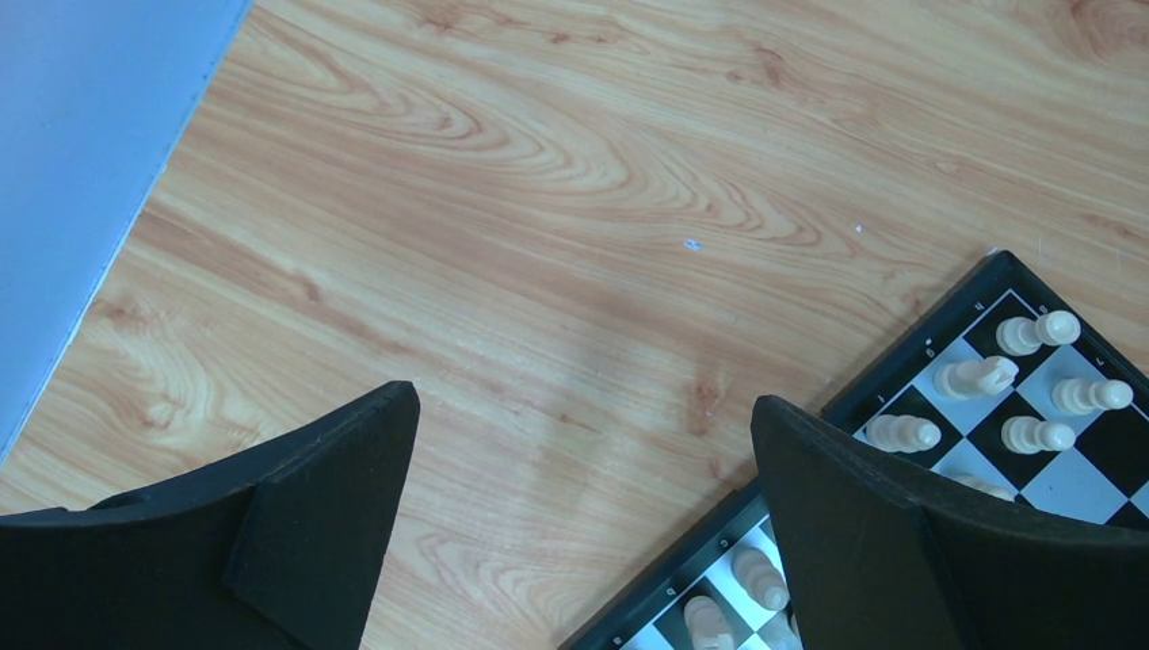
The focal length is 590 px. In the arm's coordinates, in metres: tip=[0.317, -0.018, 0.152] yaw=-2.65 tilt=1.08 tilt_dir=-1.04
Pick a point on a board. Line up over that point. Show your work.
Board: pixel (1083, 484)
Spot straight below the gripper: (601, 426)
Error right in the image ~ 0.208 m
Error up in the image ~ -0.022 m
Image right, in the arm's axes = (cos(yaw), sin(yaw)) = (cos(-2.65), sin(-2.65)) = (-0.882, -0.472)
Image up, in the arm's axes = (-sin(yaw), cos(yaw)) = (0.472, -0.882)
Move = error right * image right + error up * image up = 0.208 * (-0.882, -0.472) + (-0.022) * (0.472, -0.882) = (-0.194, -0.079) m
New position = tip + move = (0.317, -0.018) + (-0.194, -0.079) = (0.123, -0.097) m
Length of the move = sqrt((-0.194)**2 + (-0.079)**2) = 0.209 m
Lined up before moving (within 0.02 m)? 0.209 >= 0.02, so no
